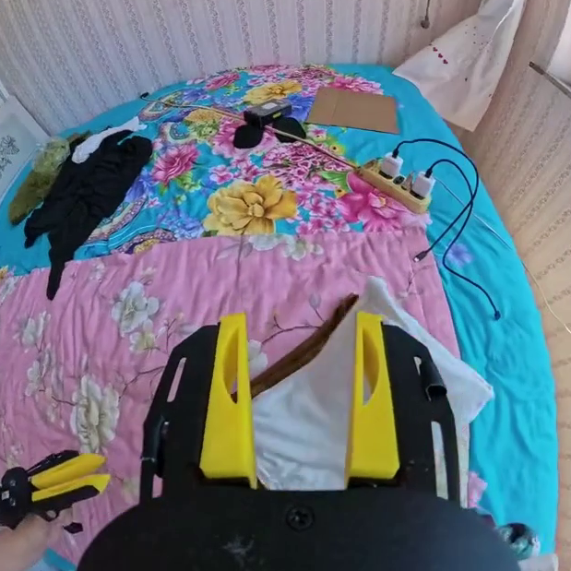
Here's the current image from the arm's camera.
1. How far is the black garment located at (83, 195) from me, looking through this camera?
Looks like 79.7 cm.
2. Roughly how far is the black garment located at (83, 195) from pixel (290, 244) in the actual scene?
83.9 cm or so.
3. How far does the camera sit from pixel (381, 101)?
About 90.7 cm.
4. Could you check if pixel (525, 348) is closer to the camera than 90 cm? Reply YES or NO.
YES
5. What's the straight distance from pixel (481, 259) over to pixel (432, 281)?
Approximately 18.3 cm.
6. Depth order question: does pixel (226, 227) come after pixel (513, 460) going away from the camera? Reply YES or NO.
YES
